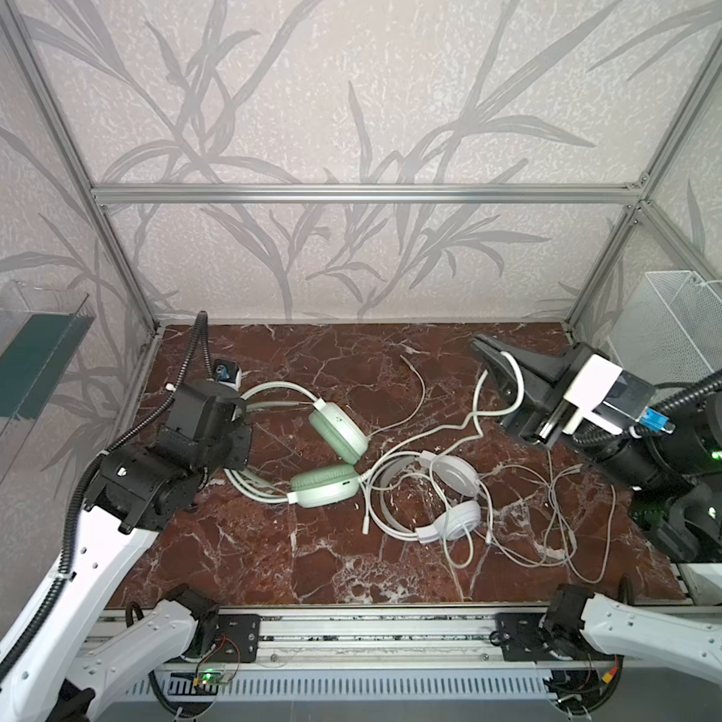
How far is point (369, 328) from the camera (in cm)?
122.7
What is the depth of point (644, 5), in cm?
73.6
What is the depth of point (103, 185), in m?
0.957
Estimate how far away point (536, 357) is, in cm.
38.5
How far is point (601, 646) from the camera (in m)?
0.620
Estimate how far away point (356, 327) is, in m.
1.243
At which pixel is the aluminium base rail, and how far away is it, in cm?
(461, 638), 76.7 cm
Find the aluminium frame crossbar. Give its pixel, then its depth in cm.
(599, 194), 96.5 cm
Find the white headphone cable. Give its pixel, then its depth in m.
(526, 516), 0.893 m
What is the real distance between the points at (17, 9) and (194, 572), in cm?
100.8
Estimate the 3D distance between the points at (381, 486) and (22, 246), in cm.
79.5
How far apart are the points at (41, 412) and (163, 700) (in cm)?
48.8
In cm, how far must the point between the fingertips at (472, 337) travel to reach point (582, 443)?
13.5
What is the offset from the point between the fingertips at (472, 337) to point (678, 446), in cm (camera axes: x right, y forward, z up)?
14.3, -6.2, -8.8
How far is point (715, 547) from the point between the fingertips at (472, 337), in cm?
26.8
